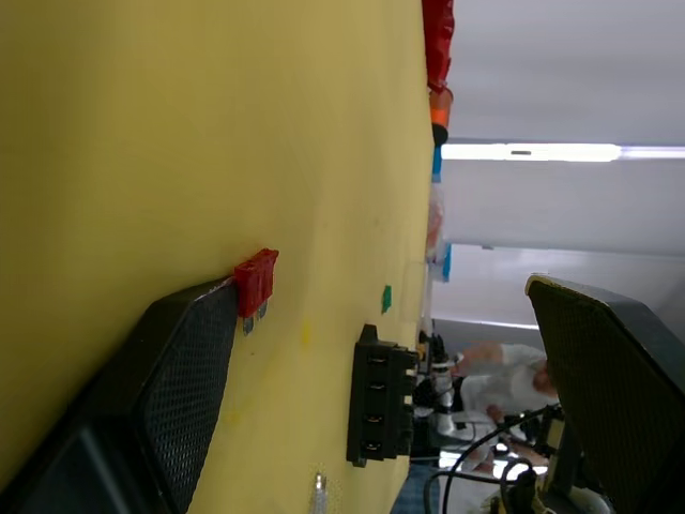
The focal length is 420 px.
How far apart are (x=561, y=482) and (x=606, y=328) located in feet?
0.84

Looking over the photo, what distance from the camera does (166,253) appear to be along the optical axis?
0.246ft

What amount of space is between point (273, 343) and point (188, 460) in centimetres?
5.6

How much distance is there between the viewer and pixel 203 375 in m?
0.07

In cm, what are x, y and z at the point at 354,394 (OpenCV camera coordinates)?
(0.8, 7.9, 23.6)

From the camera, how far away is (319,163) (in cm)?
15.6

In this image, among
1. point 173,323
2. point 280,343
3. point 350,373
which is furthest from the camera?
point 350,373

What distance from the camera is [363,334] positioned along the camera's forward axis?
255mm

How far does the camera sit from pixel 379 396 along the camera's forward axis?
23.7cm

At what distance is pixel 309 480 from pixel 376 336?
10.9 centimetres

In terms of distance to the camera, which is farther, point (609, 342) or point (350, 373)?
point (350, 373)

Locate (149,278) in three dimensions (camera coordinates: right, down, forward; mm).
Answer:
(-32, 4, 71)

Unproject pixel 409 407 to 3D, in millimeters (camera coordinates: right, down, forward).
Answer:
(41, 90, 245)

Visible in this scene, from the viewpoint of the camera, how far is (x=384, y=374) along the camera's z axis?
0.24m

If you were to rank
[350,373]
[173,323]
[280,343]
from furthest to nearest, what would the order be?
[350,373] → [280,343] → [173,323]

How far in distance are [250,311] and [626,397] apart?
73mm

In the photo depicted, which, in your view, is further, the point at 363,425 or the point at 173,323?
the point at 363,425

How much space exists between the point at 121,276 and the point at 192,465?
0.03m

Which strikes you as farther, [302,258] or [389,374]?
[389,374]

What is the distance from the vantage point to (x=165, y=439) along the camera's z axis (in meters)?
0.06

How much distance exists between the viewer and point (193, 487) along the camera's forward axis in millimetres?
71

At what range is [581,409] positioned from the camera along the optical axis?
77mm
